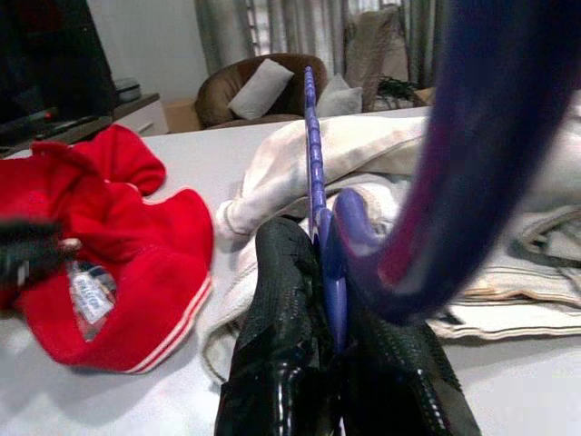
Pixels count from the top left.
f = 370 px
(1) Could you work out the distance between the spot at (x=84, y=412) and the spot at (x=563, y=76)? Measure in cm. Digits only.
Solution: 26.7
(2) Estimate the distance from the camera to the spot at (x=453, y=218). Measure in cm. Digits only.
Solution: 7.1
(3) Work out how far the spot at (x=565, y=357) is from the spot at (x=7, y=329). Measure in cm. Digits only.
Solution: 38.2
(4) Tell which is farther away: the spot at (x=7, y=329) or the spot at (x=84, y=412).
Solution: spot at (x=7, y=329)
